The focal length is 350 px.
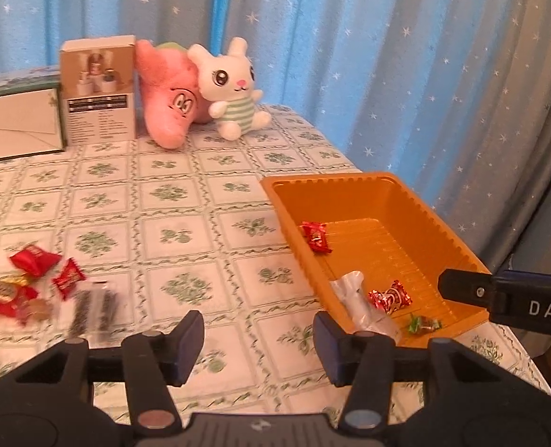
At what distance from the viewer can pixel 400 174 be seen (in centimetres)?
111.2

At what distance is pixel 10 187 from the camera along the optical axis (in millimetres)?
442

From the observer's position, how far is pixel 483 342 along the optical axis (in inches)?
14.16

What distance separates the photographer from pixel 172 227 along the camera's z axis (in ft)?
1.44

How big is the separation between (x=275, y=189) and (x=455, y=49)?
81.0cm

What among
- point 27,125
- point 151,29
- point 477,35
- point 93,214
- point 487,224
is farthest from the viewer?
point 487,224

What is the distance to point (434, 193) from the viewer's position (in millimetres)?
1200

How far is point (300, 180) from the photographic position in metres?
0.46

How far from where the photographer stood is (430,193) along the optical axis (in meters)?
1.20

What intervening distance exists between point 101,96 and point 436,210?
3.771 feet

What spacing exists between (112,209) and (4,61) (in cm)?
70.5

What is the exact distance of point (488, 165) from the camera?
3.438ft

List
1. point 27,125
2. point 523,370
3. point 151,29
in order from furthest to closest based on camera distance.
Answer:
point 151,29 > point 27,125 > point 523,370

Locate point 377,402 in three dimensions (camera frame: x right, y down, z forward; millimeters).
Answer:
(22, 37, 66)

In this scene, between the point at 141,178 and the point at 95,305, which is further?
the point at 141,178

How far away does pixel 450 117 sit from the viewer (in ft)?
3.29

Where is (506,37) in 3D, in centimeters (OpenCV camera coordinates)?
(72.5, -58.3, 81.5)

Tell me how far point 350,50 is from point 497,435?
3.129 feet

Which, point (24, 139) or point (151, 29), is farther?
point (151, 29)

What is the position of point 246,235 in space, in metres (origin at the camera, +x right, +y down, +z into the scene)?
(-0.037, 0.015, 0.450)

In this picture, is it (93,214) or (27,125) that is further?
(27,125)

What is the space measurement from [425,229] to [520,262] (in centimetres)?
100.4

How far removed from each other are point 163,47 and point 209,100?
141 millimetres
